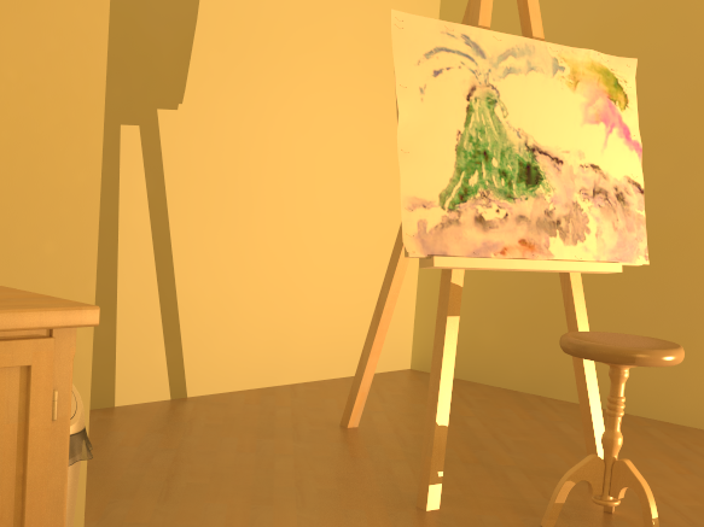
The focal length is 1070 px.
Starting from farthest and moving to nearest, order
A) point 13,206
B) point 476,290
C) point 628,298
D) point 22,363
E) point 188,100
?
point 476,290 > point 628,298 > point 188,100 > point 13,206 > point 22,363

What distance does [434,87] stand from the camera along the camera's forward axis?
3184 mm

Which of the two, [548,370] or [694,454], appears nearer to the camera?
[694,454]

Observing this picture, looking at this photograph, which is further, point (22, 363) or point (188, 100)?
point (188, 100)

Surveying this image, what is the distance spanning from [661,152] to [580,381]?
1.58 m

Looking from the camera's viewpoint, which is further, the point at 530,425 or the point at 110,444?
the point at 530,425

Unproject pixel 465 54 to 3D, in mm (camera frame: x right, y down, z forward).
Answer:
(346, -634, 3271)

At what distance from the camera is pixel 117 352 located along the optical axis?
4.18m

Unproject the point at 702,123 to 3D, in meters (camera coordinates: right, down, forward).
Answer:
(1.51, -0.60, 4.56)

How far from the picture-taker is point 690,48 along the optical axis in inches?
181

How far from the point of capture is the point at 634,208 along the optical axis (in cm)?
362

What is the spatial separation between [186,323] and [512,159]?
1711mm

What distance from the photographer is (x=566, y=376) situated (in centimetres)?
499

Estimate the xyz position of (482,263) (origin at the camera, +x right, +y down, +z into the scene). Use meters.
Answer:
(0.39, 0.00, 3.19)

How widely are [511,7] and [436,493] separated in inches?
113

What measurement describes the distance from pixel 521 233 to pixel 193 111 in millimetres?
1637

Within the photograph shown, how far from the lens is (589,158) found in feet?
11.6

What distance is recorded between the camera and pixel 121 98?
4.08 metres

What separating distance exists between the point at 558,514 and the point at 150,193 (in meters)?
2.09

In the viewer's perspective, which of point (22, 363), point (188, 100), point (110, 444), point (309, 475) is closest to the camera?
point (22, 363)

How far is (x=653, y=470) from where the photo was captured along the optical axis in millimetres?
3753

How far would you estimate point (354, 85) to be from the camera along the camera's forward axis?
505cm

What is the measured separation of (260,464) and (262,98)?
5.84ft
